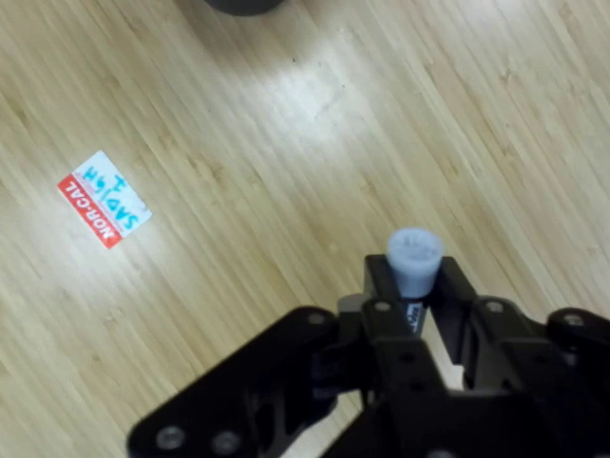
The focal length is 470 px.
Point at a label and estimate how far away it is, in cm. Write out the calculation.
Position in the image: (104, 198)
Endpoints: (78, 167), (130, 233)
Span in the image = √((130 − 78)² + (233 − 167)²) = 84 px
Physical span ≈ 5.1 cm
Distance = focal length × physical span ÷ span in the image = 470 × 5.1 ÷ 84 = 28.5 cm
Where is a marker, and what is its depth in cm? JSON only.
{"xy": [413, 260], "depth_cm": 15.7}
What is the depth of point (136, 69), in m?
0.281
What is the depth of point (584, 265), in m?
0.287
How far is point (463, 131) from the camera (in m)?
0.280
